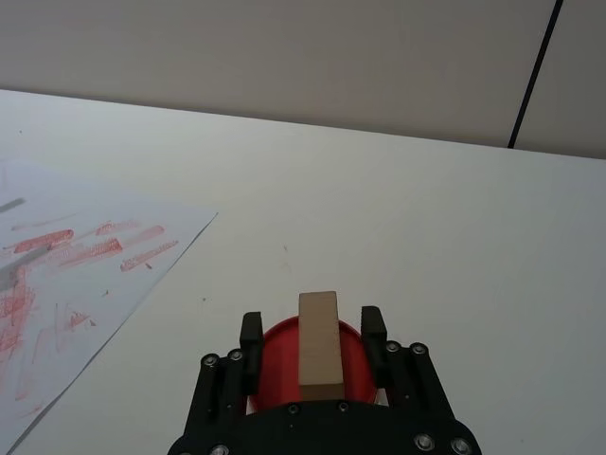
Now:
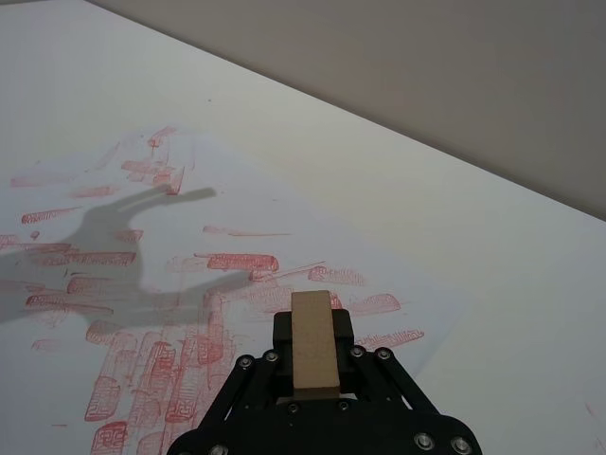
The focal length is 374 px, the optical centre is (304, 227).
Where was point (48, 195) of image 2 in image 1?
out of view
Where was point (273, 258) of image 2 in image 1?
[69, 230]
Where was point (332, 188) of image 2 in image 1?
[123, 168]
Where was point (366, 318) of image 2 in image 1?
[138, 246]
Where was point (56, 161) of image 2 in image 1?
out of view
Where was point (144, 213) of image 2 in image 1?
out of view
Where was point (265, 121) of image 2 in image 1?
[70, 135]
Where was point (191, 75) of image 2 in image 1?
[3, 115]
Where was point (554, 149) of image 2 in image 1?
[290, 86]
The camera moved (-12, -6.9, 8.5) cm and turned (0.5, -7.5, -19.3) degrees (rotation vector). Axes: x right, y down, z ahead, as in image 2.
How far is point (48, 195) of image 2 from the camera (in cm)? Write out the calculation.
Match in image 1: out of view, so can't triangulate
Estimated depth ~ 25.7 cm
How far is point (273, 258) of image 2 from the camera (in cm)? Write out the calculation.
Match in image 1: (69, 230)
Lens distortion: small
Without the rotation = (69, 230) rotated by (-0.5, 7.5, 19.3) degrees = (142, 168)
Shift in x = 142 - 273 = -131 px
Pixels from centre = 142 - 304 = -162 px
Depth = (focal length * move right - pixels from centre * move ahead) / shift = (374 * (-12) - (-162) * 8.5) / (-131) = (-4488 - (-1377)) / (-131) = -3111 / (-131) = 23.7 cm
